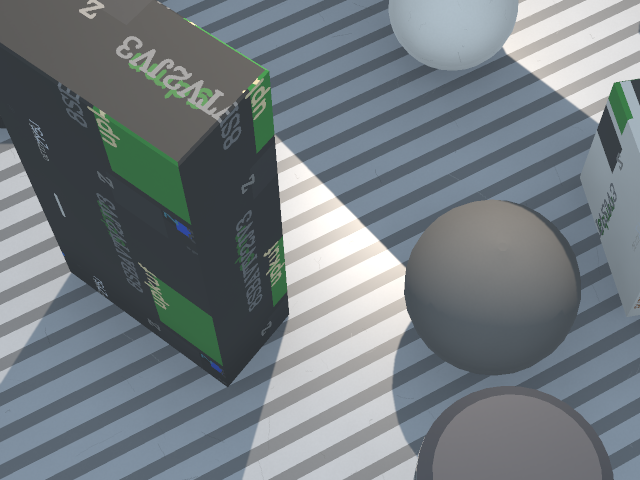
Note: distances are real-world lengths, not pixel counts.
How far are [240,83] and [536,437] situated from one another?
12.7 centimetres

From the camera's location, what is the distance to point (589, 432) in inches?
12.63

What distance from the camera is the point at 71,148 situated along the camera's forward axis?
1.202ft

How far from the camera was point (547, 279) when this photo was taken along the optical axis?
42.2 cm

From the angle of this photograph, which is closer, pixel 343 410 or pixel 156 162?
pixel 156 162

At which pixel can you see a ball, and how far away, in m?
(492, 287), 0.418 m

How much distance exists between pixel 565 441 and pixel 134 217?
152 millimetres

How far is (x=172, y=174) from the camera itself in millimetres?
326

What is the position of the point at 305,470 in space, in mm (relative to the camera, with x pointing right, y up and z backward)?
(-6, -88, -452)

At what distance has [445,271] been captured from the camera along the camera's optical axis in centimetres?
42.5

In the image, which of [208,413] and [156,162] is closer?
[156,162]

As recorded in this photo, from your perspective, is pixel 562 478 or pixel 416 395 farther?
pixel 416 395

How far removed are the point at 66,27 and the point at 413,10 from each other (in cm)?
19.9

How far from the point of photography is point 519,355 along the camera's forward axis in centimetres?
42.9

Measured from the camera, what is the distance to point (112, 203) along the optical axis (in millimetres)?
382

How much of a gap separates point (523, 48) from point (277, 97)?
0.116 metres

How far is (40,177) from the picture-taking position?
0.414 meters

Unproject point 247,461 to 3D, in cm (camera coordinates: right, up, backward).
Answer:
(-2.8, -8.5, -45.4)
